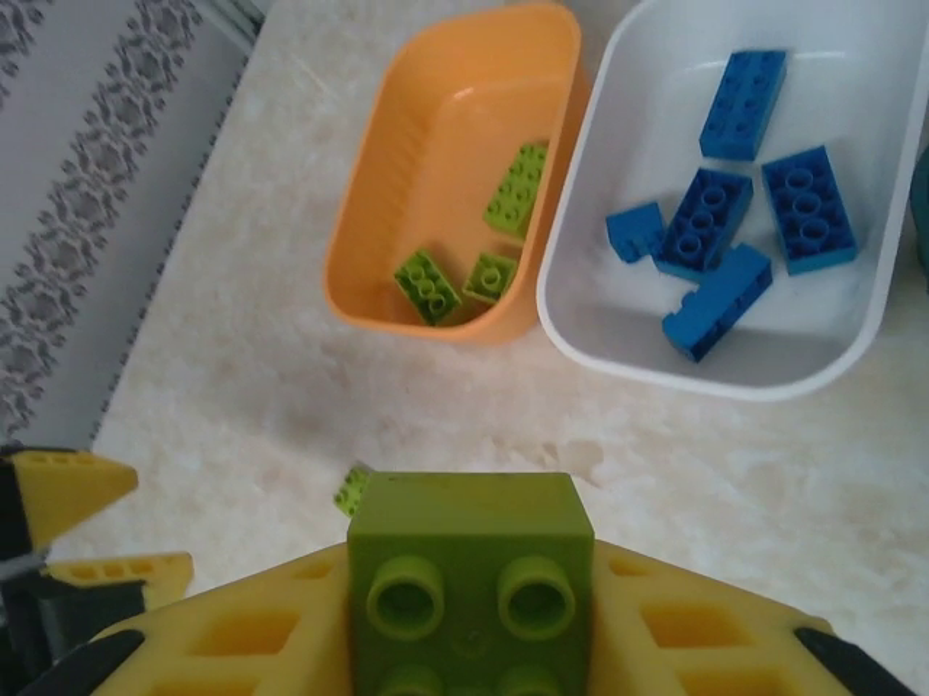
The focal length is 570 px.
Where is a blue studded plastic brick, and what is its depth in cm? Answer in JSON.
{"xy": [752, 79], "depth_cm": 34.0}
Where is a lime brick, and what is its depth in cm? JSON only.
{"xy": [469, 564], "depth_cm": 7.5}
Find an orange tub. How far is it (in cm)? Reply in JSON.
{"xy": [491, 80], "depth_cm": 45.7}
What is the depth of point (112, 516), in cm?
55.6
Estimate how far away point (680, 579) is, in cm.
7.5
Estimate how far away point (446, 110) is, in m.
0.478
